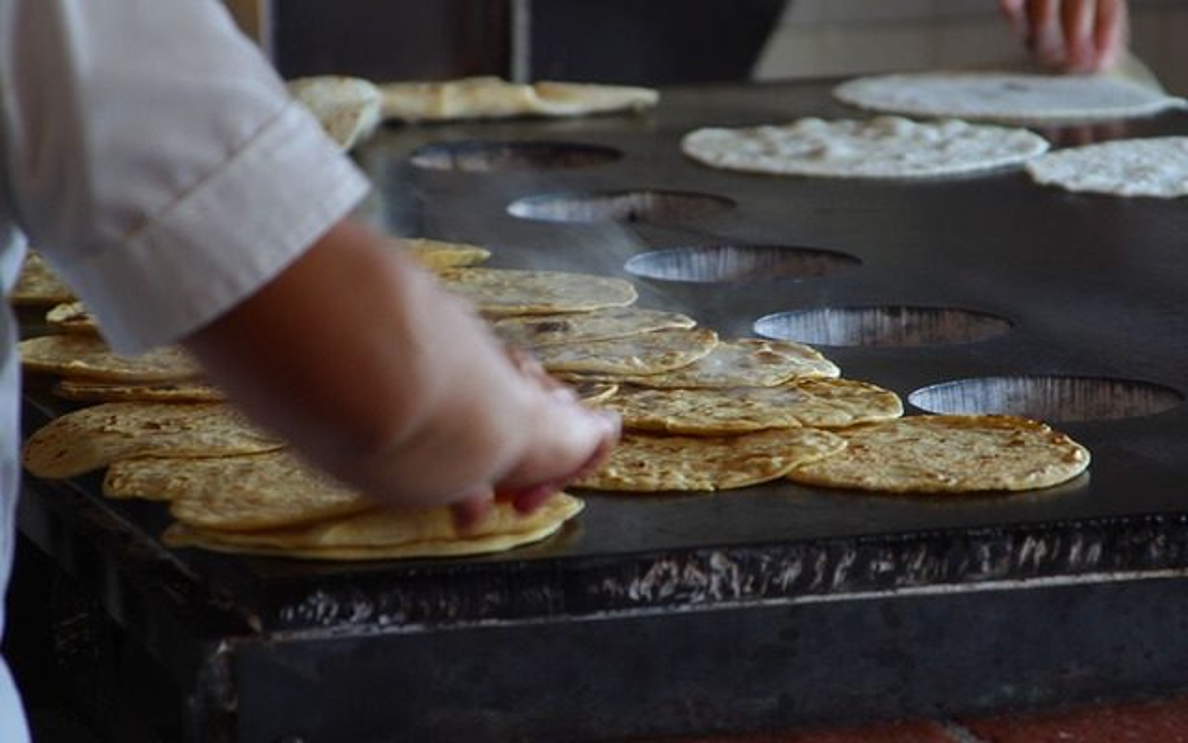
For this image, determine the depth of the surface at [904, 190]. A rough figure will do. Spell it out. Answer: one hundred eighty-eight centimetres
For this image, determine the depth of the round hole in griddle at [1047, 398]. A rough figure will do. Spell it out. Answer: one hundred forty-two centimetres
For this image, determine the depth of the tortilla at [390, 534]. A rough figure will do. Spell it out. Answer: one hundred fourteen centimetres
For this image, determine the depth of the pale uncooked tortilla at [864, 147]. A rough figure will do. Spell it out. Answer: two hundred one centimetres
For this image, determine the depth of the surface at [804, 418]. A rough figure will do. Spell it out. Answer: one hundred thirty-one centimetres
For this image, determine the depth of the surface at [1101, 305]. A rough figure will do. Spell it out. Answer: one hundred fifty-four centimetres
